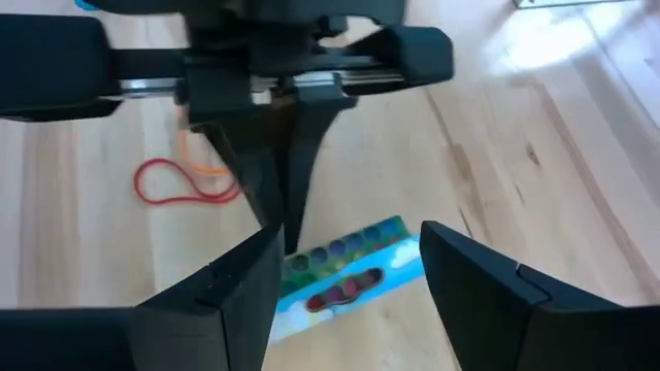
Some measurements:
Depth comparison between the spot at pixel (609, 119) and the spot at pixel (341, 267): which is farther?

the spot at pixel (609, 119)

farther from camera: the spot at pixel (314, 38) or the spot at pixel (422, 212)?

the spot at pixel (422, 212)

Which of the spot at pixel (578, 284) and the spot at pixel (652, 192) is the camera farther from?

the spot at pixel (652, 192)

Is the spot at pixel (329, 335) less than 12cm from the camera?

nope

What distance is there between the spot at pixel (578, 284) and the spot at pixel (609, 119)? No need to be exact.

17cm

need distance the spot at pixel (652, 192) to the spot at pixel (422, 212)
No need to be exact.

21cm

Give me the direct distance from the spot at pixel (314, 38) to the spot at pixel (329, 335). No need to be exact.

17cm

